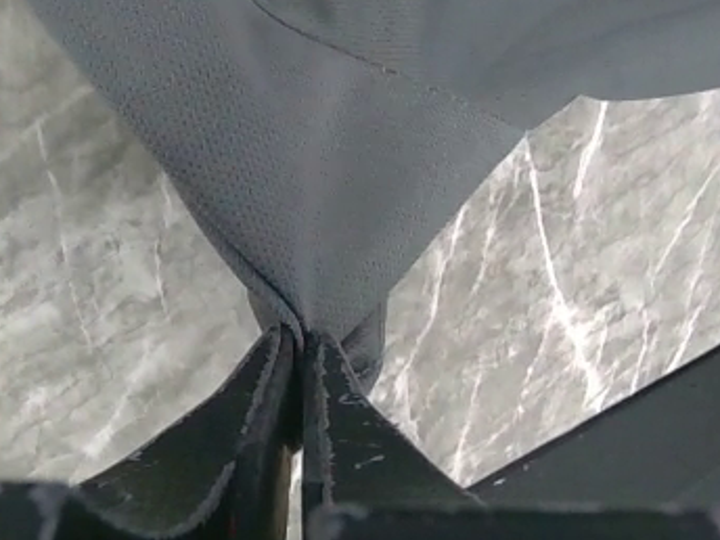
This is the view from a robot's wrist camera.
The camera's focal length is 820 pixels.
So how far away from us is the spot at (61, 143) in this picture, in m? 0.203
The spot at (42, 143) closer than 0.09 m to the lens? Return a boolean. false
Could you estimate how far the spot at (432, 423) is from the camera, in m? 0.303
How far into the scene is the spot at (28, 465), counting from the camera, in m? 0.232
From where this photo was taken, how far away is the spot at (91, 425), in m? 0.237
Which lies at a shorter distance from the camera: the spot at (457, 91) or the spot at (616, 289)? spot at (457, 91)
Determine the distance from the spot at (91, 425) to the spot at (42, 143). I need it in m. 0.085
